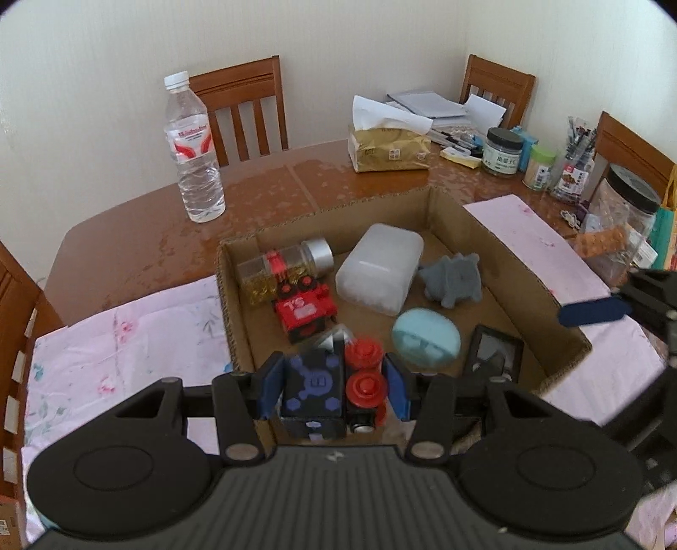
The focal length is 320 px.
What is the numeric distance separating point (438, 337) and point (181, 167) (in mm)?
369

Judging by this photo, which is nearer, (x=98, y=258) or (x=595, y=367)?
(x=595, y=367)

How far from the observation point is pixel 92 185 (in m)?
0.930

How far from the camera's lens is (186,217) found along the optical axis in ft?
1.471

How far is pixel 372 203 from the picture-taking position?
326 millimetres

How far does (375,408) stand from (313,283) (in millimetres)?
174

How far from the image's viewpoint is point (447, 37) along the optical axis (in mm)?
1070

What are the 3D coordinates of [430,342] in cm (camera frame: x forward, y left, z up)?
(24.2, -7.7, -4.6)

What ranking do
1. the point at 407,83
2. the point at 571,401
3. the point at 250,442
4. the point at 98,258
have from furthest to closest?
the point at 407,83
the point at 98,258
the point at 571,401
the point at 250,442

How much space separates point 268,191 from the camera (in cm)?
48.0

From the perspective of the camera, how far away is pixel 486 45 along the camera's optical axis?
1013 mm

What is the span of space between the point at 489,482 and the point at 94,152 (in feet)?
4.418

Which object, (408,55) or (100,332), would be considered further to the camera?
(408,55)

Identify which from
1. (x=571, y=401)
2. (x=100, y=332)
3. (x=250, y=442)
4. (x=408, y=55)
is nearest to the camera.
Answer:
(x=250, y=442)

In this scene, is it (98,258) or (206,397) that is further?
(98,258)

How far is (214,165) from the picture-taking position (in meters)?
0.393

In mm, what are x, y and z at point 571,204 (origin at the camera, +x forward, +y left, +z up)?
(445, -432, 147)

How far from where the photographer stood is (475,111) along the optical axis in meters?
1.134

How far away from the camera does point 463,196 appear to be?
0.457 metres

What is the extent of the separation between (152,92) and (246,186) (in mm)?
792

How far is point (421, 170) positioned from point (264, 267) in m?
0.365

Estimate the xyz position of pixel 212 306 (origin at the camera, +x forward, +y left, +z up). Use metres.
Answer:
(0.322, 0.132, -0.024)

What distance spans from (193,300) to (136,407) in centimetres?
27.0
